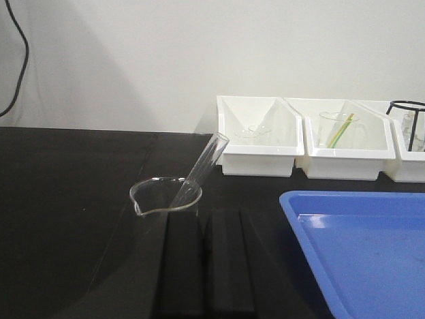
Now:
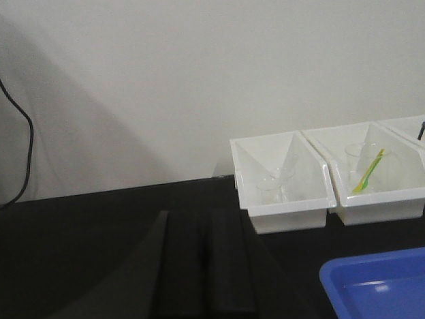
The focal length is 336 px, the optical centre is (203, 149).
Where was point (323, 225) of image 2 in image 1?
[289, 175]
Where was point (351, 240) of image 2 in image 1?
[312, 187]
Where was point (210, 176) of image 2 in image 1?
[191, 132]
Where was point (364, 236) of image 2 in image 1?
[323, 186]
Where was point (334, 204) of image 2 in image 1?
[302, 153]
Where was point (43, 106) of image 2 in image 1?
[42, 34]
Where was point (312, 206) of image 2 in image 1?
[283, 152]
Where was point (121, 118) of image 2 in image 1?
[116, 59]
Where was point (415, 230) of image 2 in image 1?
[368, 187]
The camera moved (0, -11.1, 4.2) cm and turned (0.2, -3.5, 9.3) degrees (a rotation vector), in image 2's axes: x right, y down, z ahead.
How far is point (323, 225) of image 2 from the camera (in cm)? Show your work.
In image 1: (289, 175)
Lens distortion: small
Corrected for the turn = (289, 175) rotated by (-0.2, 3.5, -9.3) degrees = (314, 160)
Parallax in y = 160 - 225 = -65 px
Pixels from centre = 160 - 149 = 11 px
Depth = (focal length * move down - pixels from centre * move ahead) / parallax = (336 * (-11.1) - 11 * 4.2) / (-65) = (-3729.6 - 46.2) / (-65) = -3775.8 / (-65) = 58.1 cm
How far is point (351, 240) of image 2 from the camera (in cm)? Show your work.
In image 1: (312, 187)
Lens distortion: small
Corrected for the turn = (312, 187) rotated by (-0.2, 3.5, -9.3) degrees = (340, 169)
Parallax in y = 169 - 240 = -71 px
Pixels from centre = 169 - 149 = 20 px
Depth = (focal length * move down - pixels from centre * move ahead) / parallax = (336 * (-11.1) - 20 * 4.2) / (-71) = (-3729.6 - 84) / (-71) = -3813.6 / (-71) = 53.7 cm
